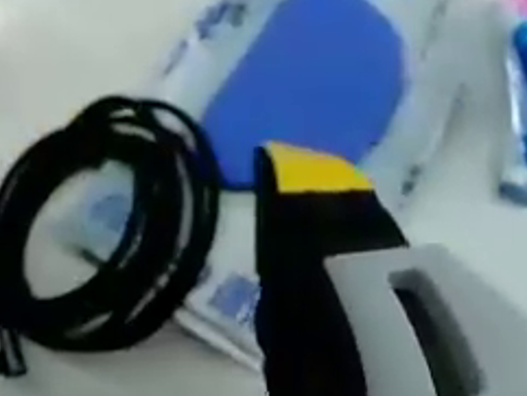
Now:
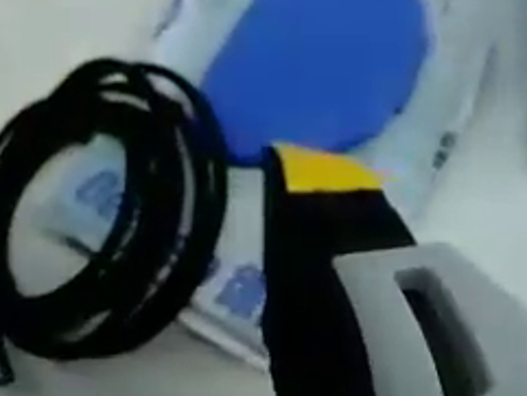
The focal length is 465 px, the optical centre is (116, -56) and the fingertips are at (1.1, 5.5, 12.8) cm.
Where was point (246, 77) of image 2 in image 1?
[242, 113]
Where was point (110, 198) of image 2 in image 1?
[119, 215]
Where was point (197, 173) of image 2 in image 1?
[194, 195]
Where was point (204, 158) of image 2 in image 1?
[201, 183]
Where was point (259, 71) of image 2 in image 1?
[254, 107]
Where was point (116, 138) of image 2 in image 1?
[126, 165]
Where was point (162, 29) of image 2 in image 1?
[168, 70]
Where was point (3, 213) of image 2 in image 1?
[20, 228]
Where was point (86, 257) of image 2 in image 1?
[96, 266]
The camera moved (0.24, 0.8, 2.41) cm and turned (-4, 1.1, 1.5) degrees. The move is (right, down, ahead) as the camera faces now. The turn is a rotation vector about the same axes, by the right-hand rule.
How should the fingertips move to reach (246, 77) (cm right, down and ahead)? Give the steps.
In image 1: (242, 113)
Lens distortion: too large to triangulate
Depth ≈ 15.8 cm
Right of the camera ≈ 4.7 cm
Down from the camera ≈ 4.8 cm
Offset = (right, down, depth) - fingertips = (4.7, 4.8, 15.8) - (1.1, 5.5, 12.8) = (3.6, -0.7, 3.0) cm
Is that point where the fingertips would close? no
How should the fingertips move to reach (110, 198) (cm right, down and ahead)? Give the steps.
In image 1: (119, 215)
Lens distortion: too large to triangulate
Depth ≈ 13.7 cm
Right of the camera ≈ -0.2 cm
Down from the camera ≈ 8.4 cm
Offset = (right, down, depth) - fingertips = (-0.2, 8.4, 13.7) - (1.1, 5.5, 12.8) = (-1.3, 2.9, 0.9) cm
Is that point where the fingertips would close? no
